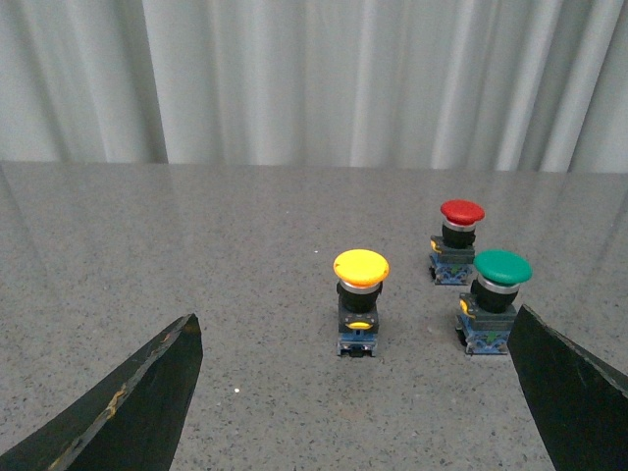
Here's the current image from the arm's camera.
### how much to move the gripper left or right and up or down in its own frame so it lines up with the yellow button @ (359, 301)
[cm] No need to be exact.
Right 2 centimeters, down 10 centimeters.

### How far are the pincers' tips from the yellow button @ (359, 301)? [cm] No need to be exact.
Approximately 17 centimeters.

